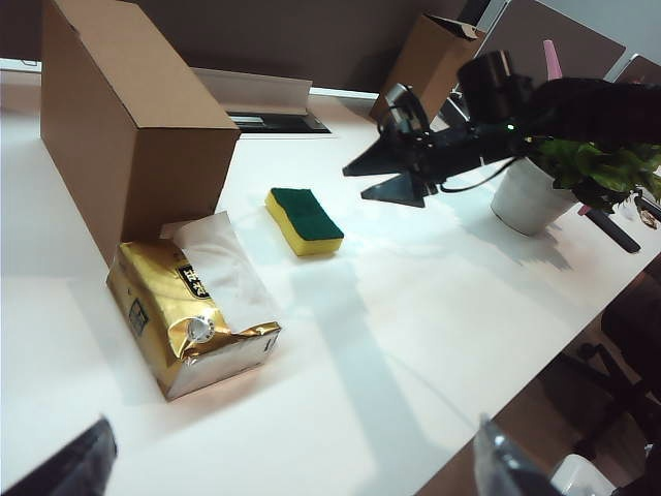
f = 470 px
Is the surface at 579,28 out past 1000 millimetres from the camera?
yes
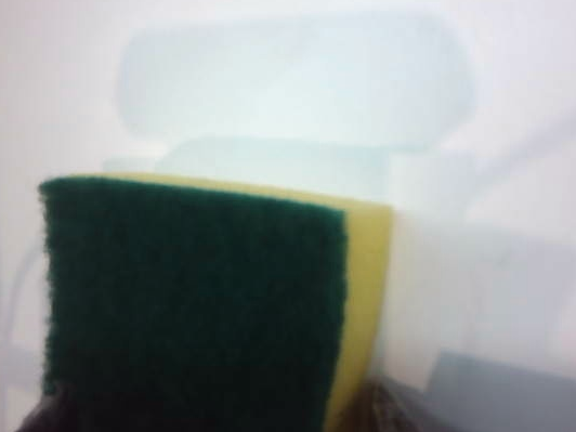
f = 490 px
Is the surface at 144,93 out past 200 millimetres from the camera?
no
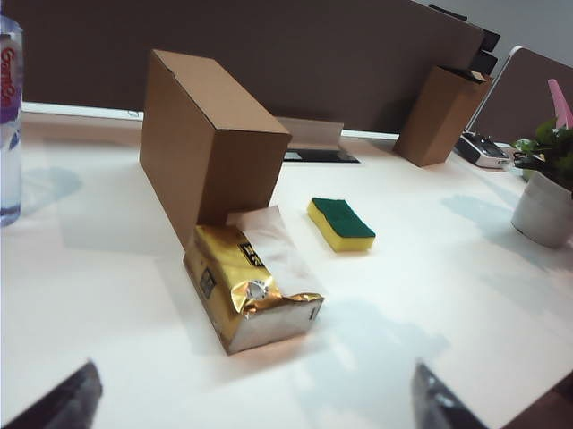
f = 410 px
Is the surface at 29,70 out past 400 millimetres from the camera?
yes
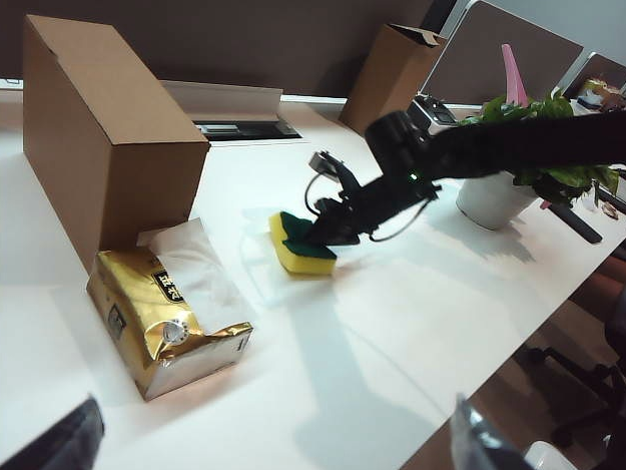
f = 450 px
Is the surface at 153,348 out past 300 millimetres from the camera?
yes
